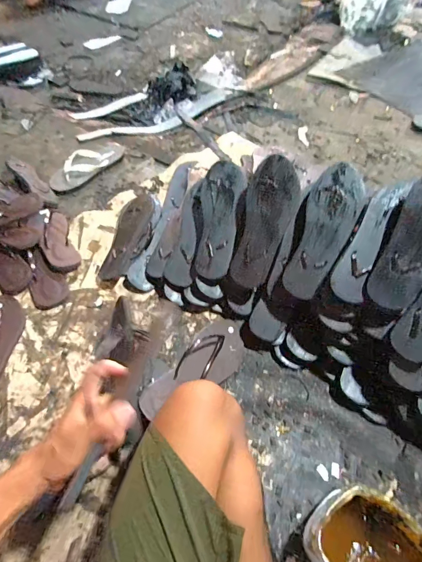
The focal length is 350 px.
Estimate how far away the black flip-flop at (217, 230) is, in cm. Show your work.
Edge pixels: (229, 161), (204, 282)
Physical span ≈ 26.1 cm
Apparent span = √((229 - 204)² + (282 - 161)²) = 124 px
Distance from the camera = focal length · physical span / apparent span = 350 · 26.1 / 124 = 73.7 cm
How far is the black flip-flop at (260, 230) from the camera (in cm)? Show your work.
Edge pixels: (286, 157), (242, 287)
Physical span ≈ 26.6 cm
Apparent span = √((286 - 242)² + (287 - 157)²) = 137 px
Distance from the camera = focal length · physical span / apparent span = 350 · 26.6 / 137 = 68.0 cm
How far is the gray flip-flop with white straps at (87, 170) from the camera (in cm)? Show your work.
Edge pixels: (51, 189), (117, 143)
Physical span ≈ 24.4 cm
Apparent span = √((117 - 51)² + (189 - 143)²) = 80 px
Distance from the camera = focal length · physical span / apparent span = 350 · 24.4 / 80 = 106.8 cm
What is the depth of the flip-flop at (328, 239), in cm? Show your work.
Edge pixels: (351, 165), (291, 294)
Physical span ≈ 25.5 cm
Apparent span = √((351 - 291)² + (294 - 165)²) = 142 px
Distance from the camera = focal length · physical span / apparent span = 350 · 25.5 / 142 = 62.9 cm
